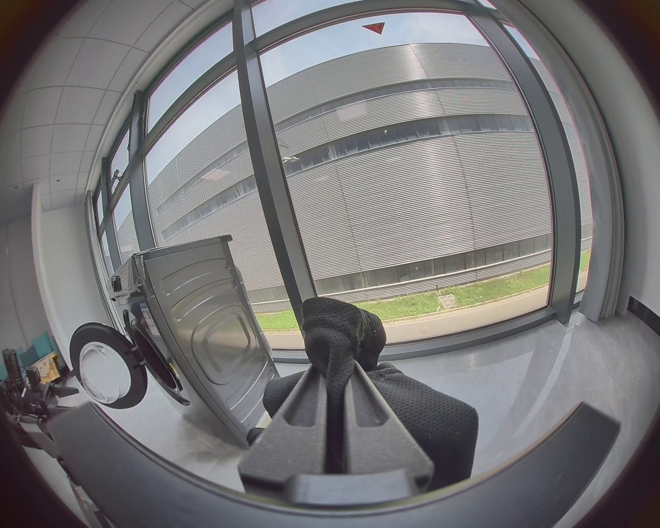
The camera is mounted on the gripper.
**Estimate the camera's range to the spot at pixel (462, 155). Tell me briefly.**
The z-distance from the camera to the spot at pixel (462, 155) is 60.9 centimetres.

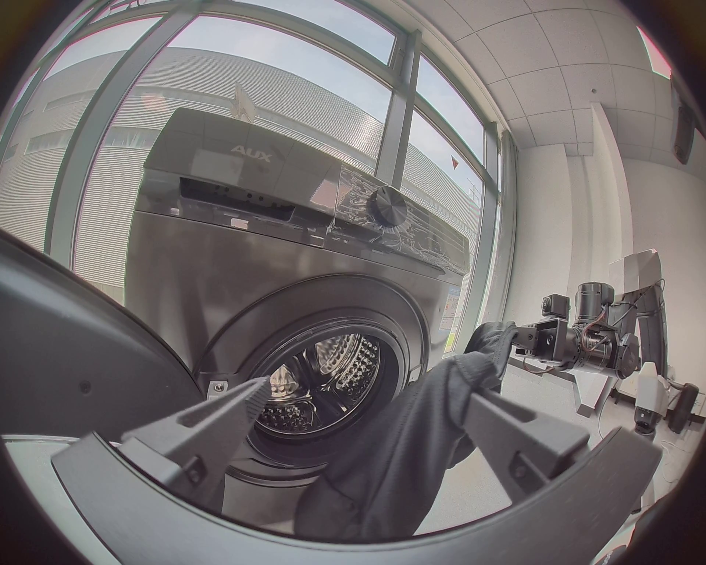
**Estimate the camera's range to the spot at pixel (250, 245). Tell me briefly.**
The z-distance from the camera to the spot at pixel (250, 245) is 18.2 centimetres.

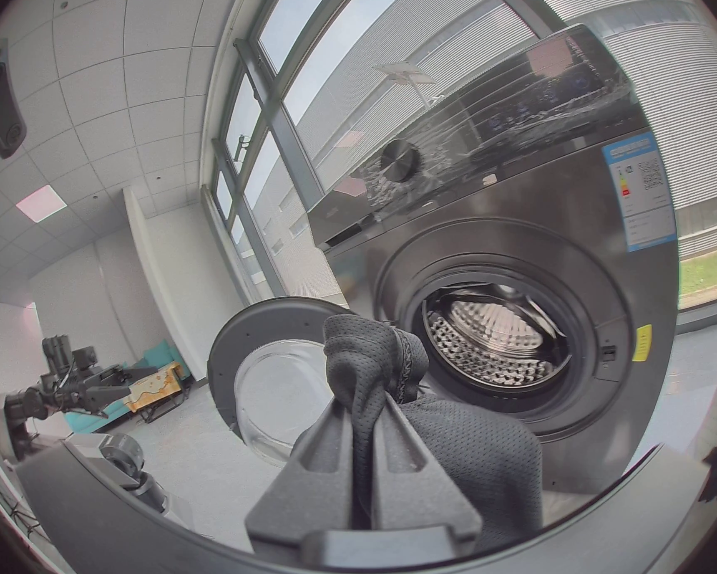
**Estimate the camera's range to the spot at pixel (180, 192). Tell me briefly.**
The z-distance from the camera to the spot at pixel (180, 192) is 280.6 centimetres.

